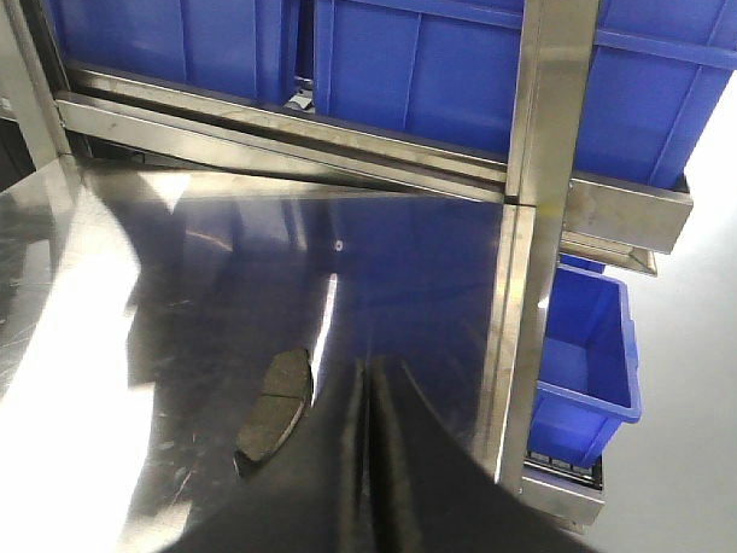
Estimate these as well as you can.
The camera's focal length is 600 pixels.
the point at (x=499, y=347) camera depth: 47.4 centimeters
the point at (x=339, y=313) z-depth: 51.1 centimeters
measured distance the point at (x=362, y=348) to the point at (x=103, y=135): 49.9 centimeters
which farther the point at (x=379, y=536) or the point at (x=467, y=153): the point at (x=467, y=153)
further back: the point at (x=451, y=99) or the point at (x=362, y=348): the point at (x=451, y=99)
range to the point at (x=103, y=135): 76.0 centimeters
